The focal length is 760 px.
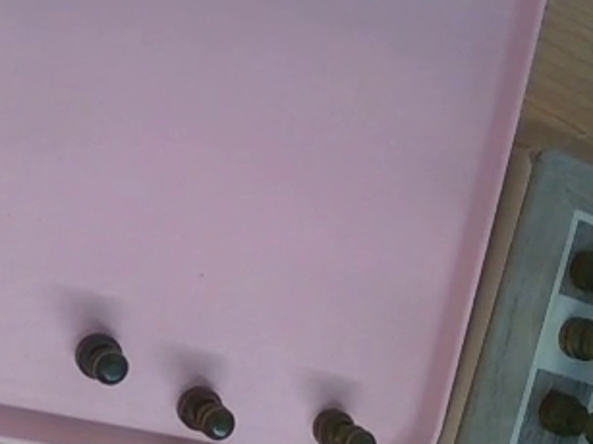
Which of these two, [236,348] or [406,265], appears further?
[406,265]

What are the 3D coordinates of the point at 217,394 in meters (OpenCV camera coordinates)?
(-0.029, 0.062, 0.269)

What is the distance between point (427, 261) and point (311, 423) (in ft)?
0.26

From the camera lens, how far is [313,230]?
0.29m

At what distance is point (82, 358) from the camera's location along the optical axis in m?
0.25

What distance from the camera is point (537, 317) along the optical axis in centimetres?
30.8

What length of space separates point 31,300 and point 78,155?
0.05m

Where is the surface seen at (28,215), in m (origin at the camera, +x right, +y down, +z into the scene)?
(-0.090, -0.002, 0.244)

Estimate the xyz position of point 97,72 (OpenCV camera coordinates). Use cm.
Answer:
(-6.8, -5.1, 25.4)

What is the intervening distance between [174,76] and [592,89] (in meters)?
0.19

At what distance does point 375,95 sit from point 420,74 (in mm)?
22

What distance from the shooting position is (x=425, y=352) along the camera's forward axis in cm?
31.1

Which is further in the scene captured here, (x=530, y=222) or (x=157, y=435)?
(x=530, y=222)

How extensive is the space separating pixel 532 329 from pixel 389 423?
67 millimetres

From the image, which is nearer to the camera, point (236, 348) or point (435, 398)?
point (236, 348)

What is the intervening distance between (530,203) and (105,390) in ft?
0.58

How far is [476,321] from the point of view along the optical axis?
1.007 feet

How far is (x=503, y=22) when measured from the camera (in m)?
0.32

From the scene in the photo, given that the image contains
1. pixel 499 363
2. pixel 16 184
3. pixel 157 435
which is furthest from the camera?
pixel 499 363

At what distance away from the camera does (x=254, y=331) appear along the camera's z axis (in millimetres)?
280

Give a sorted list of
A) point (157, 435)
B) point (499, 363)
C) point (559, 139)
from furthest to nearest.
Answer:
point (559, 139) → point (499, 363) → point (157, 435)

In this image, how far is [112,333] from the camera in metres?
0.26

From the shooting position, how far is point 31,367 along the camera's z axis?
245 mm
